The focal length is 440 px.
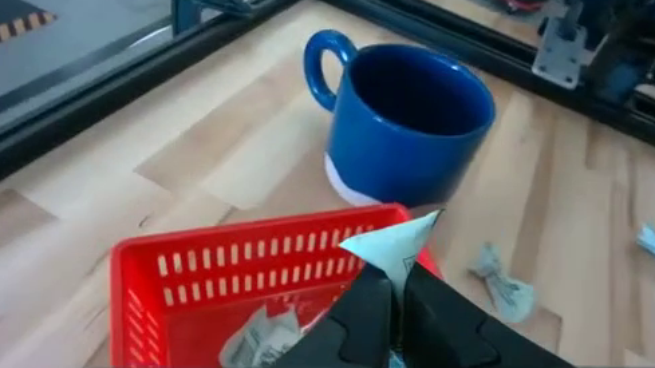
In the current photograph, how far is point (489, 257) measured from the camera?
11.31 inches

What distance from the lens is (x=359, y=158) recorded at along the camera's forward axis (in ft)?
0.93

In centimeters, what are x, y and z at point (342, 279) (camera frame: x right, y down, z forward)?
(0.9, 5.9, 26.8)

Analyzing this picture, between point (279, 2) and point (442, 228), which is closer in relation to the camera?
point (442, 228)

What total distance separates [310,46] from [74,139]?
18.5 centimetres

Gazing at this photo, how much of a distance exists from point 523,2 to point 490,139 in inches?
109.99

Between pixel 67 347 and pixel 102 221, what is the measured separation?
8.1 centimetres

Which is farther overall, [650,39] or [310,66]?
[650,39]

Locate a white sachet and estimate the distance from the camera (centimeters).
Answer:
(391, 245), 10.6 centimeters

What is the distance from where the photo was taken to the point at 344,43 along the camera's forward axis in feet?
1.05

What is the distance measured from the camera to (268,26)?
1.554 feet

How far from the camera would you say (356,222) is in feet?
0.80

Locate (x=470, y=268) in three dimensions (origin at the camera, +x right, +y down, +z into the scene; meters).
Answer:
(0.099, 0.059, 0.292)

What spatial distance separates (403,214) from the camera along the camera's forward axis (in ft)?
0.79

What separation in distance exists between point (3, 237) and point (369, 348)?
27.5 cm

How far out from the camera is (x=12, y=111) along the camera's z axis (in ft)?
4.92

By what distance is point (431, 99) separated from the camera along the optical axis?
1.090 ft

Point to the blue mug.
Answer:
(407, 123)

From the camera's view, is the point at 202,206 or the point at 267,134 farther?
the point at 267,134
